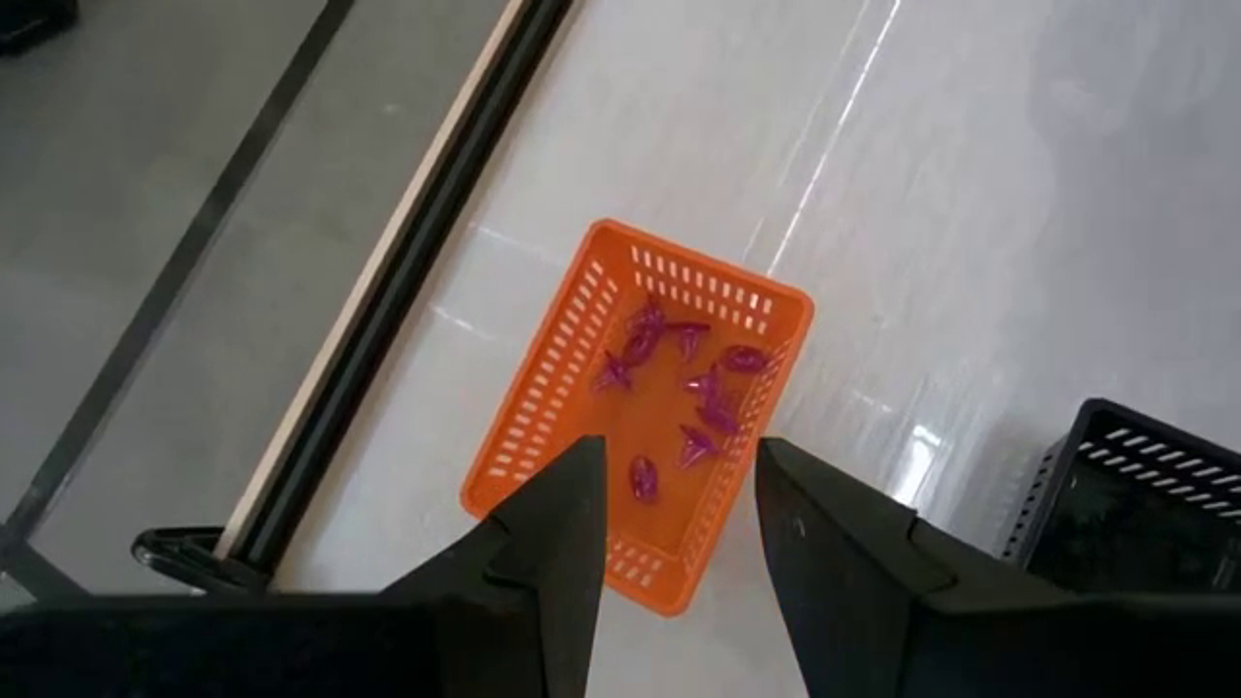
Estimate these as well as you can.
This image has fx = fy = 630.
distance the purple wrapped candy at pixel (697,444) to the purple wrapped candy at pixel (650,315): 3 inches
